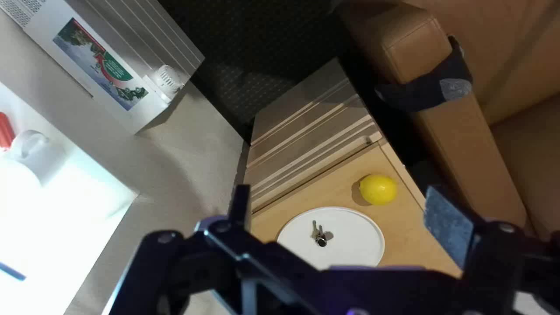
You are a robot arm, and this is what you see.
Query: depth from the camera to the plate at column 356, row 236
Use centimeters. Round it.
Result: Roughly 78 cm from the viewpoint.
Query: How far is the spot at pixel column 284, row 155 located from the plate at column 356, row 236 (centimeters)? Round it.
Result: Best guess: 29 cm.
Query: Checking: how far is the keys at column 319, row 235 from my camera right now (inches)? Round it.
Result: Depth: 30 in.
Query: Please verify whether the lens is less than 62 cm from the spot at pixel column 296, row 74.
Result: No.
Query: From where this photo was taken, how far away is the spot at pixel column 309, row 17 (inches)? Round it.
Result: Approximately 49 in.
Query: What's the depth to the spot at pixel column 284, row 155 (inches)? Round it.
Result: Its depth is about 35 in.
